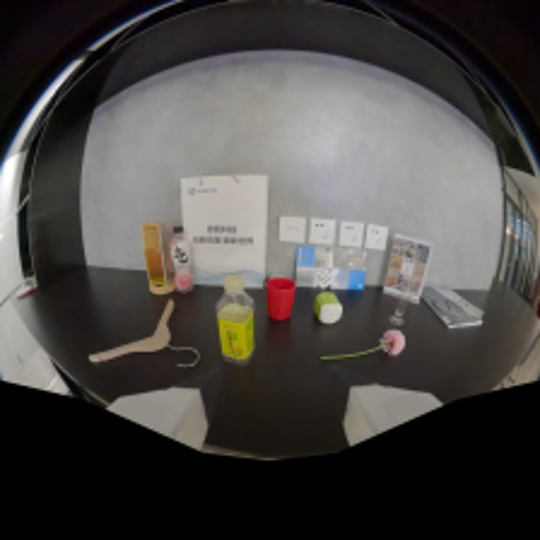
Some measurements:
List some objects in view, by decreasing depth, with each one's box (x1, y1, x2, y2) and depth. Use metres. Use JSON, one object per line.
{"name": "white paper bag", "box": [181, 176, 268, 289], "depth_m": 0.599}
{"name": "clear glass", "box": [388, 277, 410, 325], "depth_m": 0.494}
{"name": "green and white container", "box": [313, 292, 342, 325], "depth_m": 0.486}
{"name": "red cup", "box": [268, 277, 297, 321], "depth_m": 0.478}
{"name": "wooden clothes hanger", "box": [89, 299, 200, 366], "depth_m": 0.406}
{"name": "pink flower", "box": [381, 330, 405, 357], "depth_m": 0.380}
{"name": "yellow drink bottle", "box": [217, 275, 256, 366], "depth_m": 0.324}

